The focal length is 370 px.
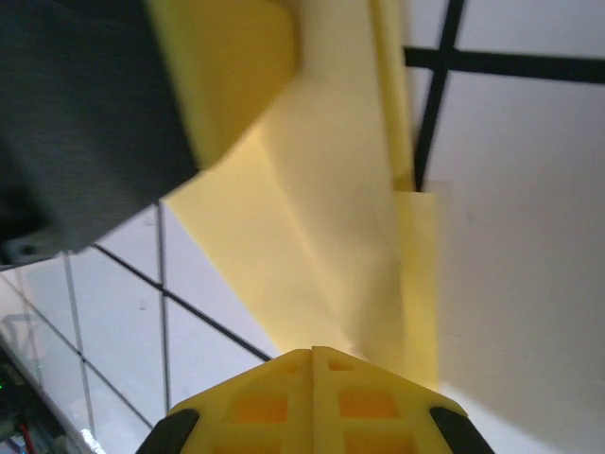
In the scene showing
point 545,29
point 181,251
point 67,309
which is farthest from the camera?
point 67,309

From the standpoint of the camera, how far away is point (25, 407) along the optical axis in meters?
0.364

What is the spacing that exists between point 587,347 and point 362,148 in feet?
0.202

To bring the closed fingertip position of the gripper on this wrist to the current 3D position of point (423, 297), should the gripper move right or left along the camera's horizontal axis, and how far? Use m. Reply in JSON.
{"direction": "right", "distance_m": 0.027}

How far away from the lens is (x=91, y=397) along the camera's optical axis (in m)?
0.266

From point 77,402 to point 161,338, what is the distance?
0.574 feet

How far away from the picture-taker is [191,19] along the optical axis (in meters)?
0.062

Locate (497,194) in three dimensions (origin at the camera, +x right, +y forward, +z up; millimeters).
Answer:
(39, 75, 7)

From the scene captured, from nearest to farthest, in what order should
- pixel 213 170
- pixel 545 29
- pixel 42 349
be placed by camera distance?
pixel 545 29
pixel 213 170
pixel 42 349

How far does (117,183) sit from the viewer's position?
72mm

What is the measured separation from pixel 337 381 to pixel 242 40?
7.0 centimetres

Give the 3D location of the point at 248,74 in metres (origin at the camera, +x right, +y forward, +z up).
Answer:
(-0.011, 0.077, 0.033)

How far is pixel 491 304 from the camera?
0.081 metres

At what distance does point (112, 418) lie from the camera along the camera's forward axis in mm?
250

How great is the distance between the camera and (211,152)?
0.247 feet

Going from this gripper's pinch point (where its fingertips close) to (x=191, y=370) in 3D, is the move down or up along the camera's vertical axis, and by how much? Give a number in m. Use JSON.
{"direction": "down", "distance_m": 0.028}

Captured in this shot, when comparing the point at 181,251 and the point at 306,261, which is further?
the point at 181,251

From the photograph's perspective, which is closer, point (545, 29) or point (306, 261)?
point (545, 29)

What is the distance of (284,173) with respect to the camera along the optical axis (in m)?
0.106

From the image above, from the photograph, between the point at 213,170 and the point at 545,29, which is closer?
the point at 545,29

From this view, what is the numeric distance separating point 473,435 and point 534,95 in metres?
0.059

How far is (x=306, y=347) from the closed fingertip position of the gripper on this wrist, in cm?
2.6

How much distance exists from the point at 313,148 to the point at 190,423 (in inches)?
2.67

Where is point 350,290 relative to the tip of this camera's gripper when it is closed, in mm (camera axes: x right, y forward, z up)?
(11, 10, 18)

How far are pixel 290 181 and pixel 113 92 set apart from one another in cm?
5.2

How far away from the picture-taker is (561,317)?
0.073 metres

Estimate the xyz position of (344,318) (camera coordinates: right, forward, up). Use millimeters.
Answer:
(12, 107, -25)
